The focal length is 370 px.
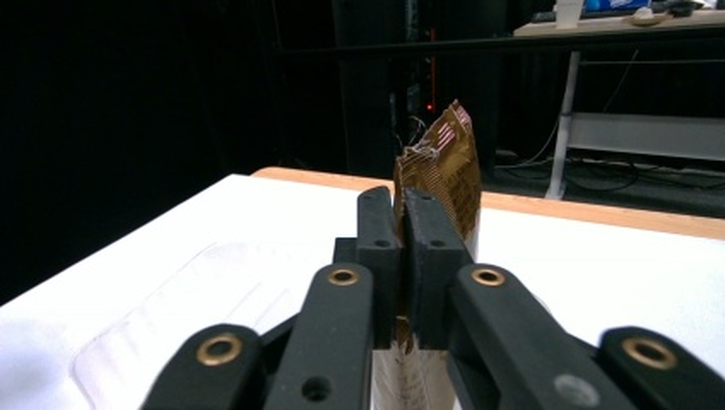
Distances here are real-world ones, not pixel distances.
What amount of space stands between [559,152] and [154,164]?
1.485 metres

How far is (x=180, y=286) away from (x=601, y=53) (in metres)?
1.792

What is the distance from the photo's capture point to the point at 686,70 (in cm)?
145.0

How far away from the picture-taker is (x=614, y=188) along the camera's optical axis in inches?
64.67

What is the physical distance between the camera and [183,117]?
1203mm

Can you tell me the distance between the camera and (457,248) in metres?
0.078

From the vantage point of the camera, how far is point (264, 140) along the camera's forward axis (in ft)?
4.987

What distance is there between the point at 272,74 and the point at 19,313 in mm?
1158

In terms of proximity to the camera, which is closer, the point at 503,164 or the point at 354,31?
the point at 354,31

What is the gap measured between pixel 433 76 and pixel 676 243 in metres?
1.641

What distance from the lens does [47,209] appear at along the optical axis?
3.036ft

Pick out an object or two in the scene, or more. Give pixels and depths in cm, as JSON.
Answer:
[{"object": "packet", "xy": [445, 171], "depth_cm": 12.1}]

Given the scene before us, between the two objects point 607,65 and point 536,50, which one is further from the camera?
point 607,65

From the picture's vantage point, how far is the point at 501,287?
6.8cm

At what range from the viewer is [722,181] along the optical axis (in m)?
1.584

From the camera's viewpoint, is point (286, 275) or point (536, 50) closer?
point (286, 275)

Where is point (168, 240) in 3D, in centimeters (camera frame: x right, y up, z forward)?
(-24.9, -4.4, 47.9)

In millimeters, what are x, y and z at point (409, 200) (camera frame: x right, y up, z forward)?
(13, 1, 101)
